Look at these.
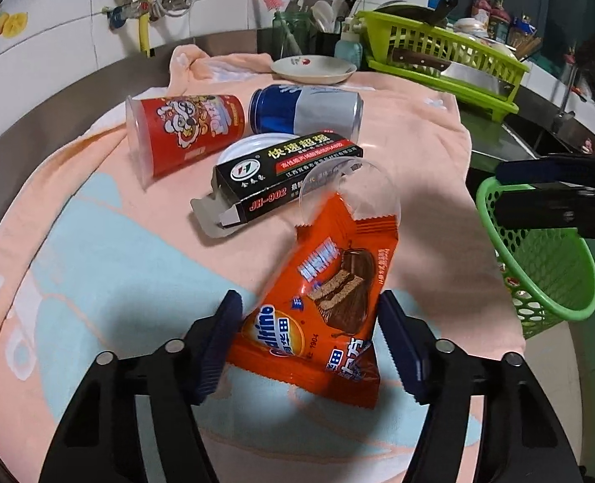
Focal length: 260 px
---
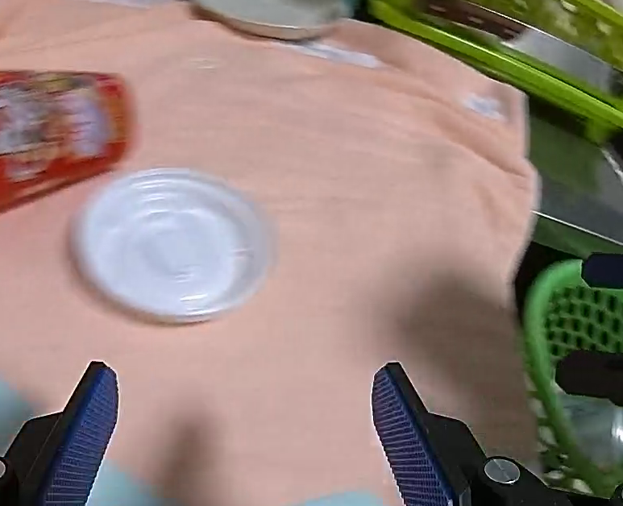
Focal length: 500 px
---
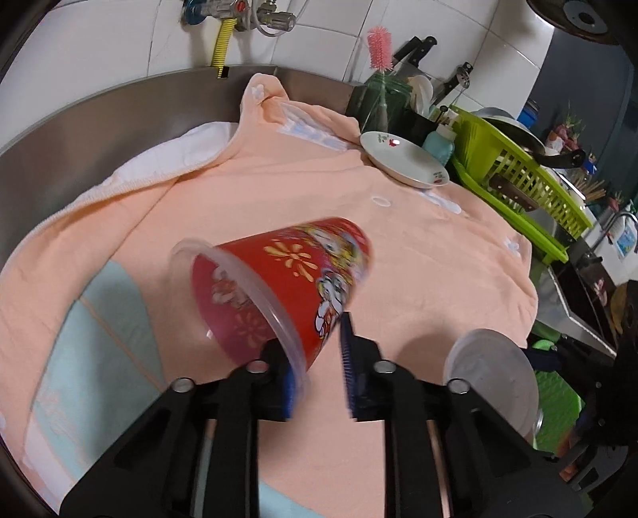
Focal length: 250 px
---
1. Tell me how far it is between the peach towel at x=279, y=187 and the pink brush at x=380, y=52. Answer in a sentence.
In the real scene, the peach towel at x=279, y=187 and the pink brush at x=380, y=52 are separated by 38 cm, point to point.
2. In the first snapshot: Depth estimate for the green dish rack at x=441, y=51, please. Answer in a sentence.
The green dish rack at x=441, y=51 has a depth from the camera of 36 cm.
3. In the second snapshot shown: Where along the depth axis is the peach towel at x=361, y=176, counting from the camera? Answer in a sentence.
The camera is separated from the peach towel at x=361, y=176 by 34 cm.
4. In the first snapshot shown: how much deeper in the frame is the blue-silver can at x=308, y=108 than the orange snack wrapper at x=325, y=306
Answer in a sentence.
The difference in camera distance, the blue-silver can at x=308, y=108 minus the orange snack wrapper at x=325, y=306, is 11 cm.
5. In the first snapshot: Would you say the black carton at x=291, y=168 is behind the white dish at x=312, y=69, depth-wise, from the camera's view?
nope
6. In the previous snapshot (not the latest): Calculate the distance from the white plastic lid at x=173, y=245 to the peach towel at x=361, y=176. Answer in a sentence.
The segment joining the white plastic lid at x=173, y=245 and the peach towel at x=361, y=176 has a length of 15 cm.
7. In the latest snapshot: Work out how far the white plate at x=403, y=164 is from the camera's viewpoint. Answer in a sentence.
The white plate at x=403, y=164 sits 44 cm from the camera.
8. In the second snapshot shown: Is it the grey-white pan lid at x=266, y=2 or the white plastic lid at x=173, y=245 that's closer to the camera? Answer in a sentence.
Of the grey-white pan lid at x=266, y=2 and the white plastic lid at x=173, y=245, nearest the camera position is the white plastic lid.
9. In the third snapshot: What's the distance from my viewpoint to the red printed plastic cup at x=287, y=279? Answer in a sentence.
From where the picture was taken, the red printed plastic cup at x=287, y=279 is about 9 cm away.
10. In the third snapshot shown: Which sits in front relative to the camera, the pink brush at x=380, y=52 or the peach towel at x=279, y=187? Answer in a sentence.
The pink brush at x=380, y=52 and the peach towel at x=279, y=187 differ in depth, and the closer of them is the peach towel.
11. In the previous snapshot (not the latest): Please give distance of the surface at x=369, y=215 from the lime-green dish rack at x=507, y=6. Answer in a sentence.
Measured point to point, the surface at x=369, y=215 and the lime-green dish rack at x=507, y=6 are 35 cm apart.
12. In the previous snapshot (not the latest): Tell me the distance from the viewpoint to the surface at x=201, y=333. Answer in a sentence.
The photo places the surface at x=201, y=333 at a depth of 22 cm.
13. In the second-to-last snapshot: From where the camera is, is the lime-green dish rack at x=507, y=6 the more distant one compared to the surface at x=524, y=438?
yep
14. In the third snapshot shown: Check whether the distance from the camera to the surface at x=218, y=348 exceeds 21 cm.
nope
